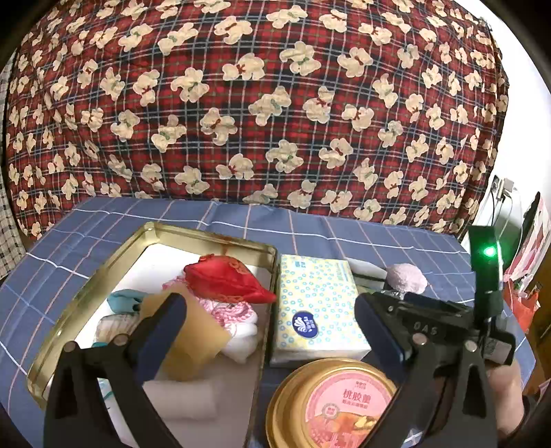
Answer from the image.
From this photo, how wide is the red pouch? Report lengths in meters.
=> 0.04
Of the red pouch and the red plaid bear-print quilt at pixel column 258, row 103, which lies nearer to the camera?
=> red pouch
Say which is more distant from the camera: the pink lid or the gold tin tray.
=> gold tin tray
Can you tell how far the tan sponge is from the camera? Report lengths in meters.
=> 0.13
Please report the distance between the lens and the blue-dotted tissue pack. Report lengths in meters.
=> 0.19
